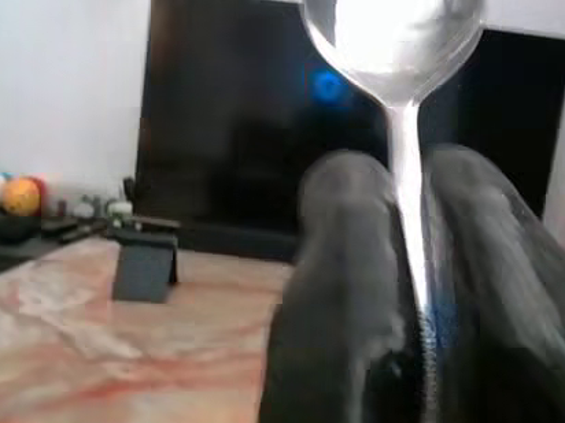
range to the spot at pixel 232,394: 493 mm
farther of the spot at pixel 58,340 and the spot at pixel 56,274: the spot at pixel 56,274
depth at the spot at pixel 177,281: 785 mm
camera depth of the spot at pixel 562,270: 67 mm
